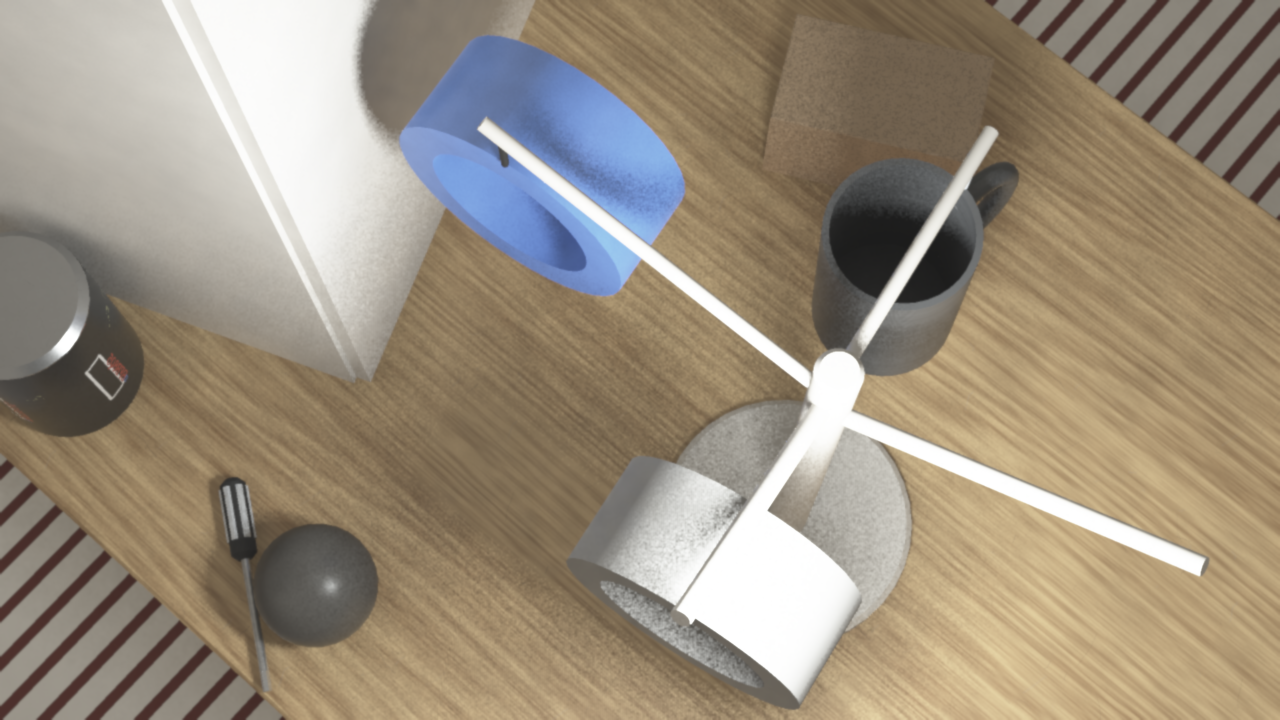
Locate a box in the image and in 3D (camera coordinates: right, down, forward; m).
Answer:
(871, 102), at (0.118, -0.132, 0.940)

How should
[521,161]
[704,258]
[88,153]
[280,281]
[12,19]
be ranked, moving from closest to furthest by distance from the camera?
[12,19] → [521,161] → [88,153] → [280,281] → [704,258]

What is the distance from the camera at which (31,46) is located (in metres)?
0.656

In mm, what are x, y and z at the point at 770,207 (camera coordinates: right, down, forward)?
(71, -82, 994)

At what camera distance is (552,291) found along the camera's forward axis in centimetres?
97.9

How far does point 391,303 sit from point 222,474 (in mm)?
124

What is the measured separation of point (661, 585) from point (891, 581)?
0.270 metres

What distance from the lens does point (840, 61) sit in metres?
0.947

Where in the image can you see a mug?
(878, 244)

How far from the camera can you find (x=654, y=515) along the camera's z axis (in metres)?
0.693

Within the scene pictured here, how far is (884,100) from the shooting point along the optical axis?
0.940m

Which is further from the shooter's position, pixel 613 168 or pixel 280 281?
pixel 280 281

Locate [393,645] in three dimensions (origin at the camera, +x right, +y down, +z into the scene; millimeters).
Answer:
(-124, 143, 922)

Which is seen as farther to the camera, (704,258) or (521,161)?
(704,258)

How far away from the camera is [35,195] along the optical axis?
0.843 metres

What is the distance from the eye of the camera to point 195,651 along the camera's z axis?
1.571 metres

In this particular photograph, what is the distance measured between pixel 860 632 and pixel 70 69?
1.560ft

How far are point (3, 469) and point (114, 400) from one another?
748 mm

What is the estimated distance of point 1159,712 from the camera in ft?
2.994
